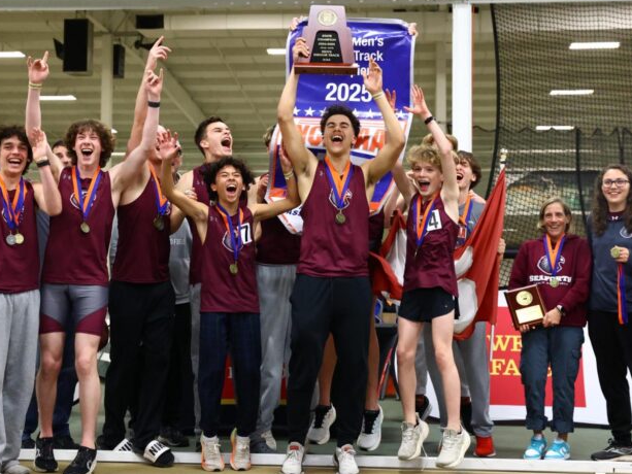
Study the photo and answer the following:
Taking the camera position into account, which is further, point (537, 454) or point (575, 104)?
point (575, 104)

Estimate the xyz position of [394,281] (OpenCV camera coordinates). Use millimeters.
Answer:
(413, 236, 5088)

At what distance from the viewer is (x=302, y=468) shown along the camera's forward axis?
15.8ft

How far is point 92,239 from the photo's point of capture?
4.69 metres

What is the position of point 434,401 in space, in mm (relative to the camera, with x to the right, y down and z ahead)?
(803, 1114, 6568)

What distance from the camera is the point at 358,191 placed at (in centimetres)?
480

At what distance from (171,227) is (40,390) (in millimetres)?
1081

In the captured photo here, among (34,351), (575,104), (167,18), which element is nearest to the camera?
(34,351)

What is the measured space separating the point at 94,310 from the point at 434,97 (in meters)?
16.6

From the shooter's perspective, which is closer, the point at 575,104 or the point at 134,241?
the point at 134,241

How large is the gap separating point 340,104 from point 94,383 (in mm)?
2008

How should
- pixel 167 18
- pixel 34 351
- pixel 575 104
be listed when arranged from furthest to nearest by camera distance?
pixel 167 18 > pixel 575 104 > pixel 34 351

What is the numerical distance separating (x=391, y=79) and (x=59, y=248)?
81.5 inches

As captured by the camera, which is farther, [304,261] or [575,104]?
[575,104]

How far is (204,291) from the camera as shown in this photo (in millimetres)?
4921

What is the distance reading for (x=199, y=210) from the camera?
4.98 metres

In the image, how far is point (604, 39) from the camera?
711 cm

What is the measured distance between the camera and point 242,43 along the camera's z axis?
17.6 meters

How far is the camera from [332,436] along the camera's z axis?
6028 mm

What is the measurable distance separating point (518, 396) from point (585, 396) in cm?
46

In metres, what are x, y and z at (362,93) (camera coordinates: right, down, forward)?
(0.26, -0.81, 5.42)

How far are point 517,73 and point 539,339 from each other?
8.32ft

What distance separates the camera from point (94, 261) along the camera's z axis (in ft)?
15.4
